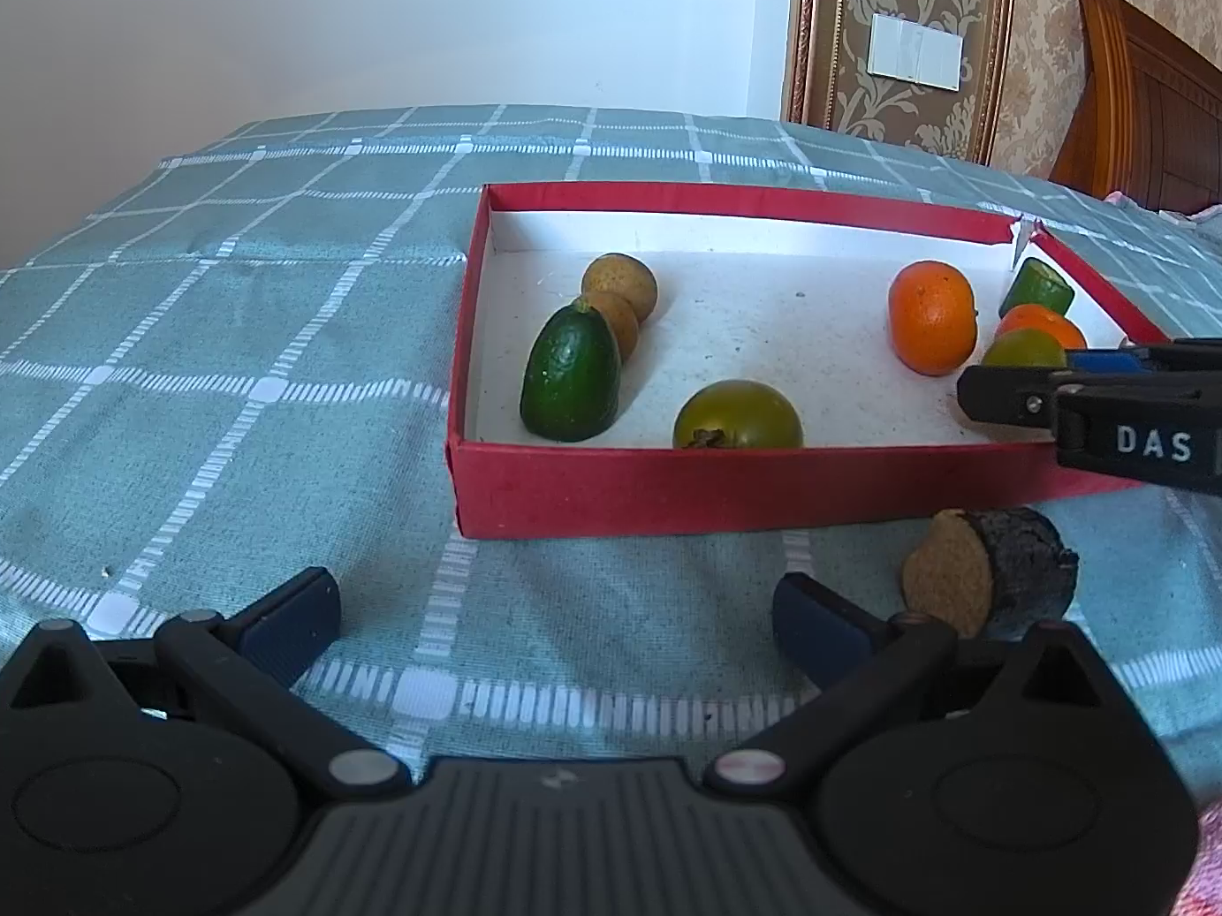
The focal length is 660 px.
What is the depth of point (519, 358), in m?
0.236
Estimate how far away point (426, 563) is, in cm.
16.4
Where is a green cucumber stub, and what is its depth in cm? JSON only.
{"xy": [573, 367], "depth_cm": 18.6}
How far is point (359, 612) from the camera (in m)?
0.151
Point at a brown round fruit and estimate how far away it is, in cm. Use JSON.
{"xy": [626, 276], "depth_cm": 23.7}
